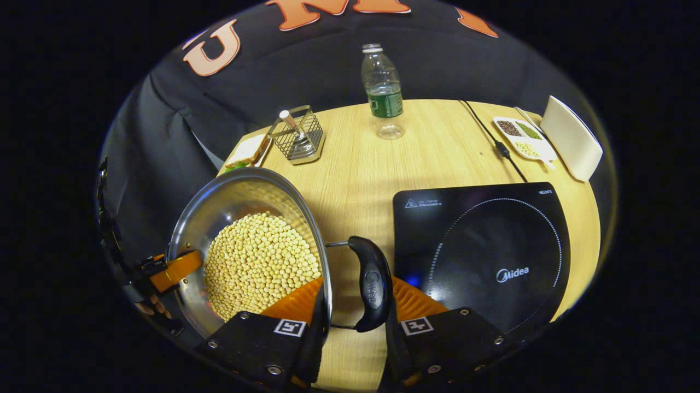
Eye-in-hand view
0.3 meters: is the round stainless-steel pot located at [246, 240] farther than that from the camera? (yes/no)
no
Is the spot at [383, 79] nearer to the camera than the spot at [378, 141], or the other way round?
spot at [383, 79]
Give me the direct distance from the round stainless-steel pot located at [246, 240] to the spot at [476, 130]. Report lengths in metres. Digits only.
0.485
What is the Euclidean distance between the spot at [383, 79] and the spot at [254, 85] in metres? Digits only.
0.407
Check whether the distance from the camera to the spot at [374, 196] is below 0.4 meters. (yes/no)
yes
